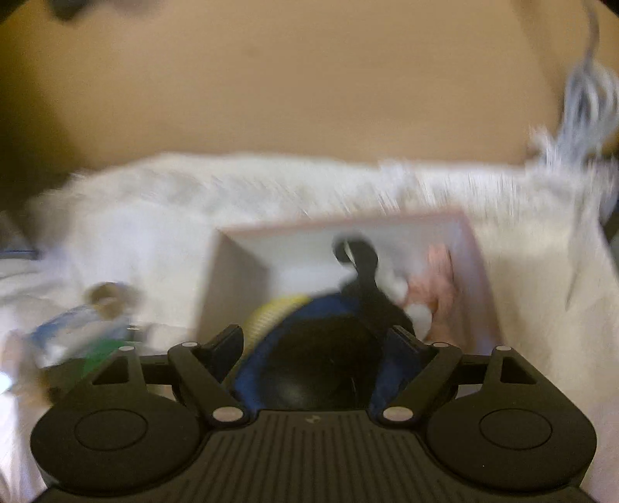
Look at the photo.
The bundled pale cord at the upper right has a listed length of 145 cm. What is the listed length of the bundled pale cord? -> 145 cm
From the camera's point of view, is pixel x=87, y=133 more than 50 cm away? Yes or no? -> No.
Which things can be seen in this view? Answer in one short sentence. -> There is a black gripper, an open box holding dark blue, black, yellow and pink items, a whitish cloth, a bundled pale cord and some blurry clutter on the left.
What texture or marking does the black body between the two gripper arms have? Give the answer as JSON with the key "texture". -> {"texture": "ridged, with fine parallel lines"}
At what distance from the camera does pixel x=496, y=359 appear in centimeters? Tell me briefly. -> The distance between the lens and pixel x=496, y=359 is 7.1 cm.
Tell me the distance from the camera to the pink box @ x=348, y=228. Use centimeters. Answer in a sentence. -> The pink box @ x=348, y=228 lies at roughly 21.8 cm from the camera.
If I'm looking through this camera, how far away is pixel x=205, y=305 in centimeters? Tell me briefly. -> Pixel x=205, y=305 sits 19.5 cm from the camera.
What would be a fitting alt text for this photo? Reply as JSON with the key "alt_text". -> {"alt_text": "A black gripper in front of an open box of assorted items on a pale cloth"}
